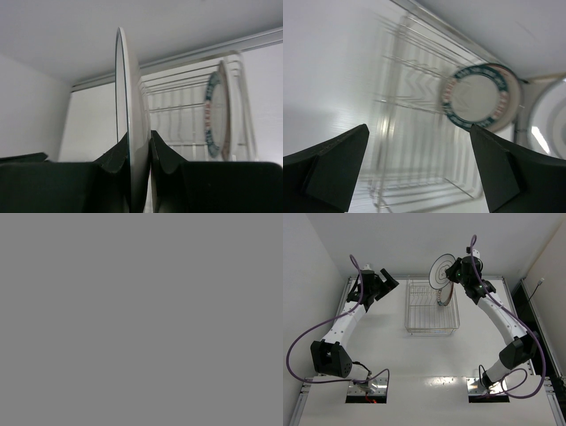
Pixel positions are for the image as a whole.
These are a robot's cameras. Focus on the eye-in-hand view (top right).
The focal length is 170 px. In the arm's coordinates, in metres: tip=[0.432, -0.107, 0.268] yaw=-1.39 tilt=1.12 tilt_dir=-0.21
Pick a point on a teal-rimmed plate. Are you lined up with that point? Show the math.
Teal-rimmed plate: at (478, 100)
Spot straight below the gripper: (344, 127)
Gap right in the picture ~ 0.309 m
Gap up in the picture ~ 0.072 m
Picture right, in the arm's axes = (cos(yaw), sin(yaw)) = (cos(-1.39), sin(-1.39)) = (0.180, -0.984)
Picture up, in the arm's axes = (-sin(yaw), cos(yaw)) = (0.984, 0.180)
Move = gap right * picture right + gap up * picture up = 0.309 * (0.180, -0.984) + 0.072 * (0.984, 0.180) = (0.126, -0.291) m
Target = tip + move = (0.432, -0.107) + (0.126, -0.291) = (0.558, -0.398) m
Distance to move = sqrt(0.126**2 + (-0.291)**2) = 0.317 m
Lined up (within 0.02 m)? 0.317 >= 0.02, so no
